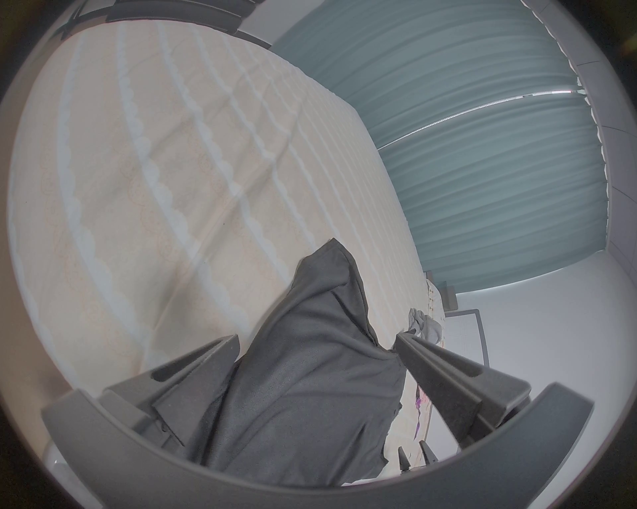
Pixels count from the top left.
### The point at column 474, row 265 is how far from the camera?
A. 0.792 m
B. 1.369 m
B

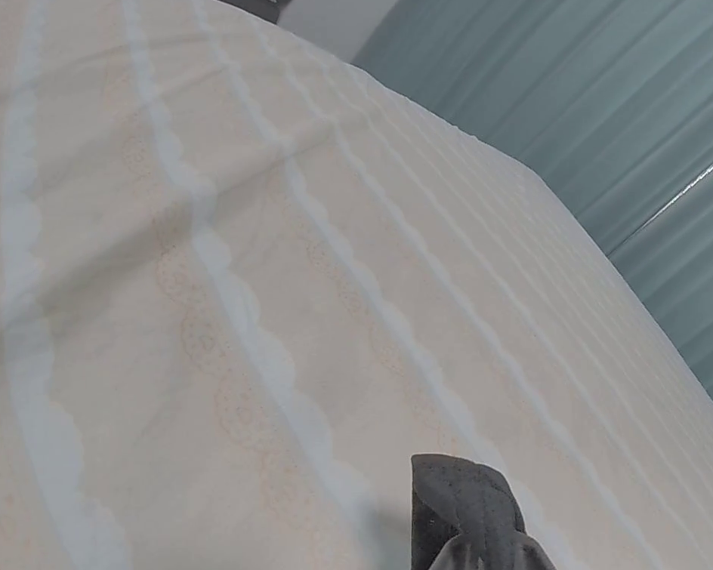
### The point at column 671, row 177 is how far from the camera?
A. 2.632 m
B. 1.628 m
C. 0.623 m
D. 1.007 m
D

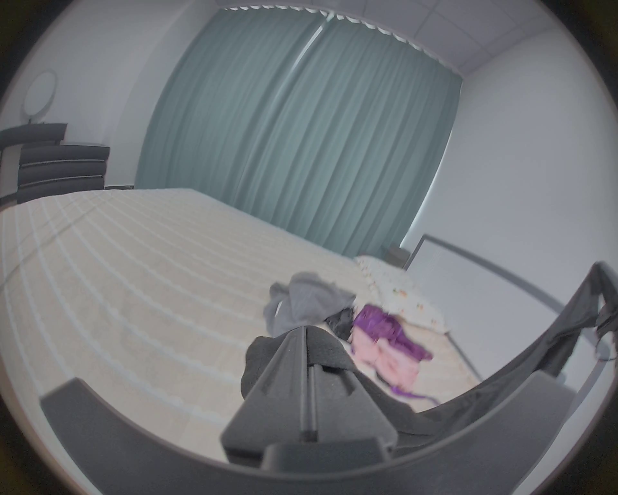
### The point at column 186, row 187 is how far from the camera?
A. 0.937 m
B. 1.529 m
B

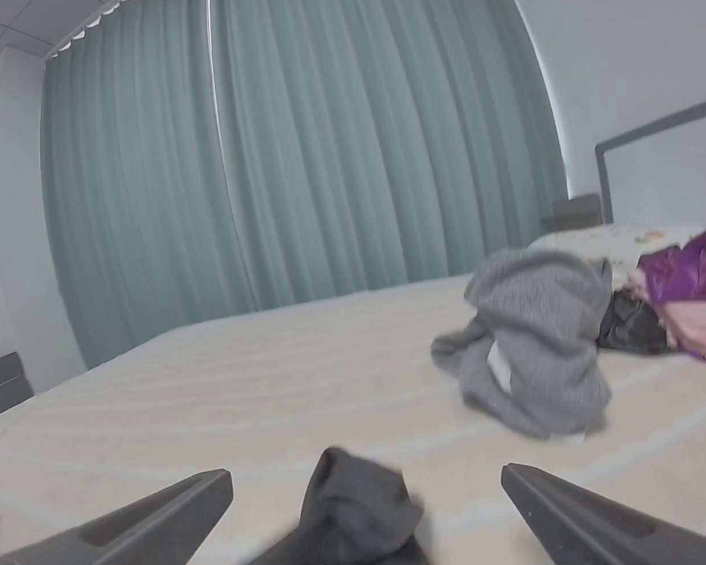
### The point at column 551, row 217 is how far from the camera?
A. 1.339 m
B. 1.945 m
A

